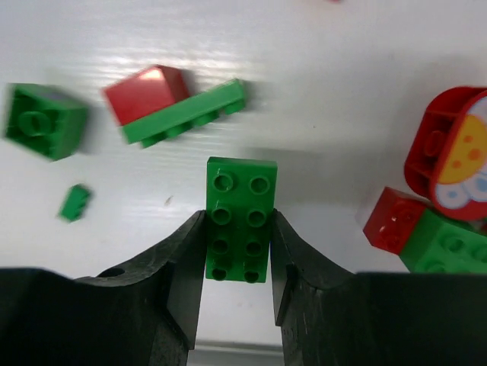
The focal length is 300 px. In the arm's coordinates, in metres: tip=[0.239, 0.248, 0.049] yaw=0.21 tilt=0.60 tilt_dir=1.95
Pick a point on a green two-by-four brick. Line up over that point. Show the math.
Green two-by-four brick: pixel (241, 221)
Spot straight below the gripper: (238, 219)
Gap right in the image ≈ 0.003 m
Gap up in the image ≈ 0.003 m
Image right, in the arm's axes = (cos(yaw), sin(yaw)) = (cos(0.21), sin(0.21)) = (0.978, 0.208)
Image up, in the arm's axes = (-sin(yaw), cos(yaw)) = (-0.208, 0.978)
Move = gap right × image right + gap up × image up = 0.003 × (0.978, 0.208) + 0.003 × (-0.208, 0.978) = (0.002, 0.004) m
Goal = tip + move = (0.239, 0.248) + (0.002, 0.004) = (0.241, 0.252) m
Distance to move = √(0.002² + 0.004²) = 0.004 m
Lined up before moving (within 0.02 m)? 0.004 < 0.02, so yes
